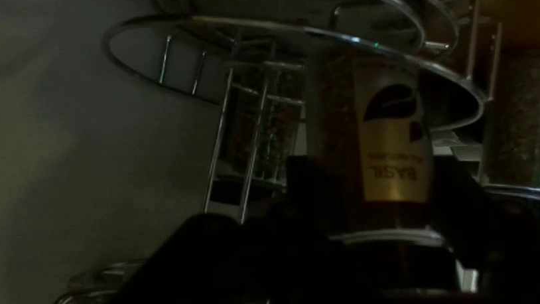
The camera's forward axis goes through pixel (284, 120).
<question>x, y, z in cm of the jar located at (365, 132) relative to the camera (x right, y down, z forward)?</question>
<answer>2.5, 0.3, 15.0</answer>
